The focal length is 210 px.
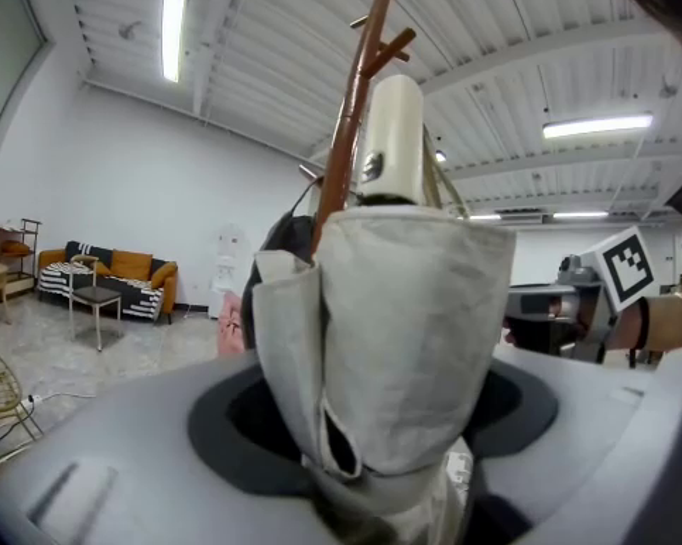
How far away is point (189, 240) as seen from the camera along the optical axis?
2533mm

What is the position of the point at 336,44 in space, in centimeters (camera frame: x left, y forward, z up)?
(10.7, 119.4, 189.8)

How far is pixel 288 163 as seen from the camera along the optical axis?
3.190 m

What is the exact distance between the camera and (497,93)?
4.127 ft

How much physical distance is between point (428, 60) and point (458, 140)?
1334 millimetres

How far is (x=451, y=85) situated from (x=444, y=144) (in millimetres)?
1279

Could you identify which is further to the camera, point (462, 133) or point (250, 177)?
point (250, 177)

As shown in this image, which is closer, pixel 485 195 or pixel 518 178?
pixel 518 178

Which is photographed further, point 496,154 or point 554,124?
point 496,154

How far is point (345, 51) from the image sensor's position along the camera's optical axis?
1.260m

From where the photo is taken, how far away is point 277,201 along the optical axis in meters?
3.186

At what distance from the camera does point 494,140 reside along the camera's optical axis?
196.1 centimetres

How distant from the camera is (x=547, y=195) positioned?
9.417ft

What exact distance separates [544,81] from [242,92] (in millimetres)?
3240

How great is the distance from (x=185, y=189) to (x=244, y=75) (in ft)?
5.257

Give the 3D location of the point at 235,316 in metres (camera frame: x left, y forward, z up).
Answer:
(0.338, 0.665, -0.147)

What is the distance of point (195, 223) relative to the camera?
2.547m

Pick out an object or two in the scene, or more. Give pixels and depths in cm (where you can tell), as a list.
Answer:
- umbrella [389,343]
- brown wooden coat stand [353,106]: 21.6 cm
